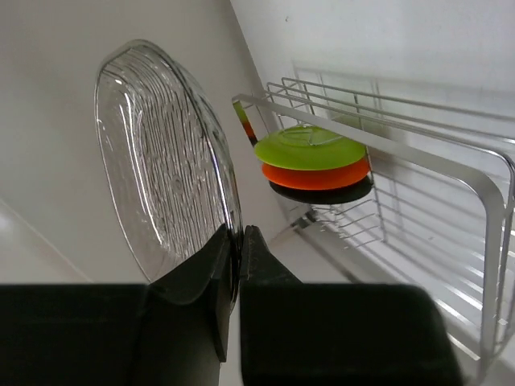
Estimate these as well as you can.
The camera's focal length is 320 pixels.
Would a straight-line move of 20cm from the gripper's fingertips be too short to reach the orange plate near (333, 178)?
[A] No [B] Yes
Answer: [B] Yes
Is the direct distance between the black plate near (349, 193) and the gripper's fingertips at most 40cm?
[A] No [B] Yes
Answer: [B] Yes
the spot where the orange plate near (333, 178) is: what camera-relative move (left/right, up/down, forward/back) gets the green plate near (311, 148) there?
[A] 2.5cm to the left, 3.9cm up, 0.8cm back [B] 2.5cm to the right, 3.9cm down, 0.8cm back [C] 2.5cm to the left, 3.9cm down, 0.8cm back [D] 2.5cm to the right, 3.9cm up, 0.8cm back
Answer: [B] 2.5cm to the right, 3.9cm down, 0.8cm back
